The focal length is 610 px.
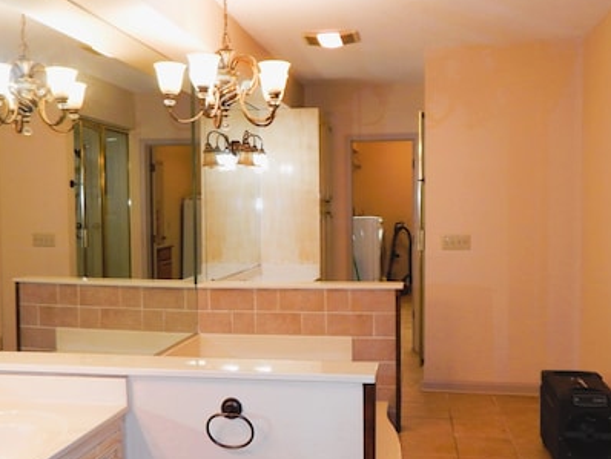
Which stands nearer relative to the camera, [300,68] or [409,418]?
[409,418]

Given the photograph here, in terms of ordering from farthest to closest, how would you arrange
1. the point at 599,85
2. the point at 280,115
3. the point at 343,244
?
the point at 343,244
the point at 280,115
the point at 599,85

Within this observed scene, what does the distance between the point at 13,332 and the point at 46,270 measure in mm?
306

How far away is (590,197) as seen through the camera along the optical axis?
4.09 m

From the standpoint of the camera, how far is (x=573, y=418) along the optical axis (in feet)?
9.99

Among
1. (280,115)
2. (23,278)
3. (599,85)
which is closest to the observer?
(23,278)

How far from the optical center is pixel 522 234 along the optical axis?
174 inches

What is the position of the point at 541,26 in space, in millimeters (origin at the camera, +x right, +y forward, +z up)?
(1541, 3980, 1323)

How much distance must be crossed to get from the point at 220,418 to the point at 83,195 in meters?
1.35

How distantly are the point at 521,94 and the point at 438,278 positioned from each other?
147 cm

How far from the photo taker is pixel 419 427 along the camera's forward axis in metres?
3.84

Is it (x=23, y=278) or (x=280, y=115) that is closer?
(x=23, y=278)

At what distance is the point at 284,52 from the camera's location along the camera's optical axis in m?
4.52

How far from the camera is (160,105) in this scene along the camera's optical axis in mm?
3266

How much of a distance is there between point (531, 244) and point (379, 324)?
1.64m

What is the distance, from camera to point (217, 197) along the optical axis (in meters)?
3.97

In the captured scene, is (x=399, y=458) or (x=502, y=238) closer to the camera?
(x=399, y=458)

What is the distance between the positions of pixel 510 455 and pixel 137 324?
7.22 ft

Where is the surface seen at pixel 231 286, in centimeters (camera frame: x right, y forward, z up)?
(-43, 346, -33)

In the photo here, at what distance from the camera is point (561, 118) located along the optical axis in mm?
4346

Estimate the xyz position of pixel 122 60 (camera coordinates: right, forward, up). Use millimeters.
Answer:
(-888, 2973, 817)

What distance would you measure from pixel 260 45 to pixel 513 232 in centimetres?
226

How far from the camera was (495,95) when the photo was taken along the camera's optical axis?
174 inches
